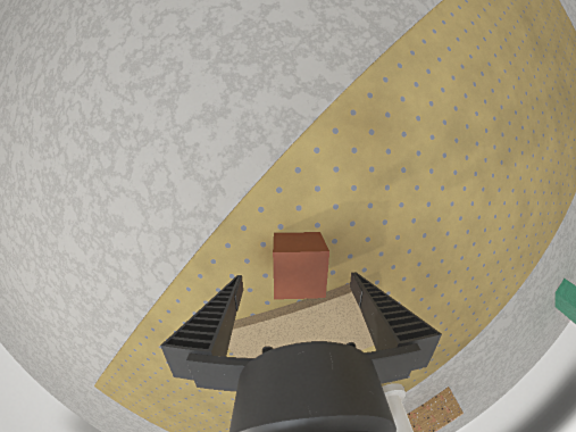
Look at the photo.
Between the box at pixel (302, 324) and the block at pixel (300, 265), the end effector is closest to the block.
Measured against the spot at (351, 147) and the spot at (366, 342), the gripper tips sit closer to the spot at (351, 147).
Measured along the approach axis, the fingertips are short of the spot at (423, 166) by 9.3 cm.
